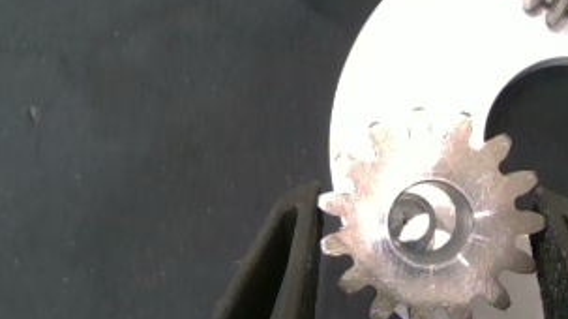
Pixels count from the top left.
> Range to the spot at pixel 372,38, in centimeters?
Depth: 17.7 centimetres.
> What's the depth of the spot at pixel 310,304 in this frame, in centimeters?
About 9.6 centimetres.
> For this image, determine the depth of the spot at pixel 467,14. (Unit: centimeters)
Depth: 17.5 centimetres.
> Which sits in front relative to the camera, the spot at pixel 407,209 or the spot at pixel 27,23?
The spot at pixel 407,209 is nearer the lens.
> Work out how far the spot at pixel 68,154 is from the camera's viewpoint. (Unit: centimeters)
Approximately 19.6 centimetres.
> What's the spatial distance between the spot at pixel 372,38 and the spot at pixel 467,14, in centimeters?
That's roughly 2.9 centimetres.
> how far between the spot at pixel 407,209 and the spot at pixel 27,23
(Unit: centimeters)
Best guess: 14.9 centimetres.
> What's the length of the vector from the spot at pixel 68,154 to the spot at pixel 310,304, in centimeters?
Roughly 12.4 centimetres.
